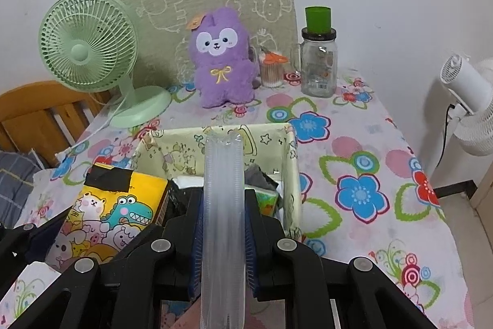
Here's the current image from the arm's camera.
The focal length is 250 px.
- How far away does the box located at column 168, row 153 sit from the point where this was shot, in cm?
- ~34 cm
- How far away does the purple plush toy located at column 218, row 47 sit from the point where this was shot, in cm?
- ~50 cm
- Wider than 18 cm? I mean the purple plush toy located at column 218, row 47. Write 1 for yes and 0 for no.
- 0
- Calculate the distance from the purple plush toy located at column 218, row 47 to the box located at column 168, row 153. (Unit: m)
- ~0.27 m
